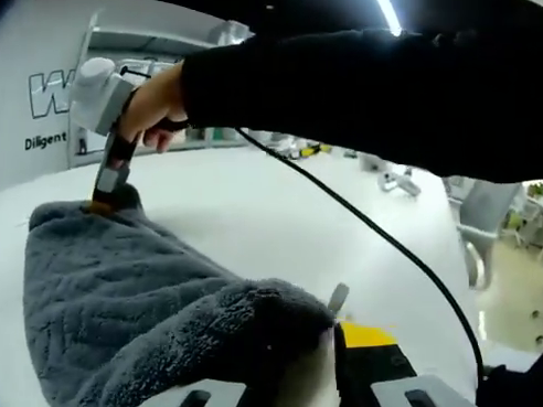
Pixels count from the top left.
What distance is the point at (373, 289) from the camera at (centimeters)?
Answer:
18.0 cm.
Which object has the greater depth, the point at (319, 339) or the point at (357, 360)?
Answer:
The point at (319, 339).
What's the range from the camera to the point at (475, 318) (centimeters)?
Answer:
12.6 cm.
